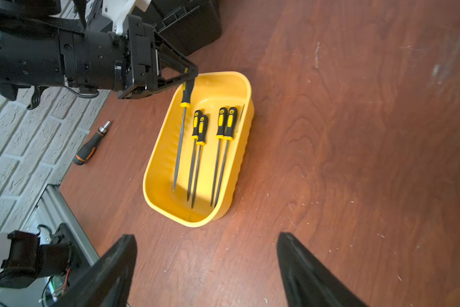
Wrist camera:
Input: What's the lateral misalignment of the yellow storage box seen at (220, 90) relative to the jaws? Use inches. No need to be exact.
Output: The lateral offset of the yellow storage box seen at (220, 90) from the gripper fingertips is 1 inch right.
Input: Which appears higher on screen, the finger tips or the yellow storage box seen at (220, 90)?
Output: In the shot, the yellow storage box seen at (220, 90) appears higher than the finger tips.
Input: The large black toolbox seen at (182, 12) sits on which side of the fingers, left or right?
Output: In the photo, the large black toolbox seen at (182, 12) is found to the left of the gripper.
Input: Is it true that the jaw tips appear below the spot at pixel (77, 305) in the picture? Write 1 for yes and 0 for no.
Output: 0.
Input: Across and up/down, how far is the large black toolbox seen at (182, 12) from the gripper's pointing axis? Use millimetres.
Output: The alignment correction needed for the large black toolbox seen at (182, 12) in the end effector's frame is 59 millimetres to the left and 143 millimetres up.
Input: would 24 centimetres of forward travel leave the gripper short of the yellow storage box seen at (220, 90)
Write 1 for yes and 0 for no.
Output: 1
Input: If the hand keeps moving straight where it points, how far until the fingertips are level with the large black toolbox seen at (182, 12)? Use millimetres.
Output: The axial distance from the jaws to the large black toolbox seen at (182, 12) is 412 millimetres.
